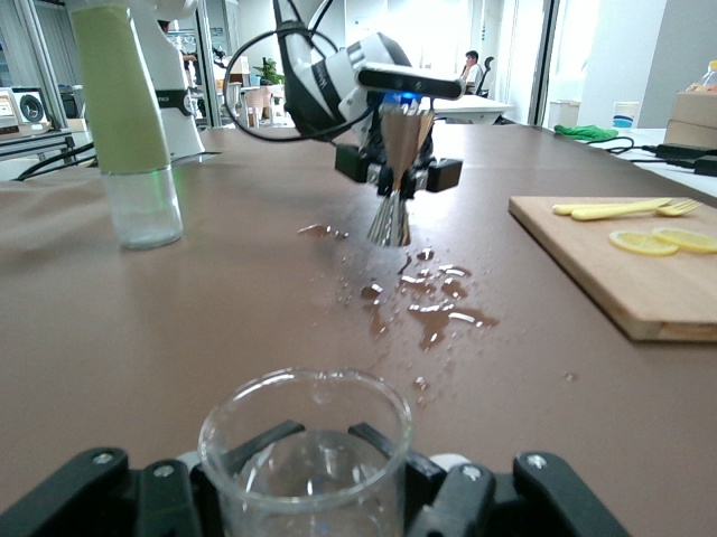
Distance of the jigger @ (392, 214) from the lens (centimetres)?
About 40.9 centimetres

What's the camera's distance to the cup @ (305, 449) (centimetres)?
About 13.5 centimetres

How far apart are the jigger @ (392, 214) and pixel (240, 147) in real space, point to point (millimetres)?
About 886 millimetres

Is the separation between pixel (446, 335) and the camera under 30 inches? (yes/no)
Yes

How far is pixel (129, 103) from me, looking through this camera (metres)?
About 0.428 metres

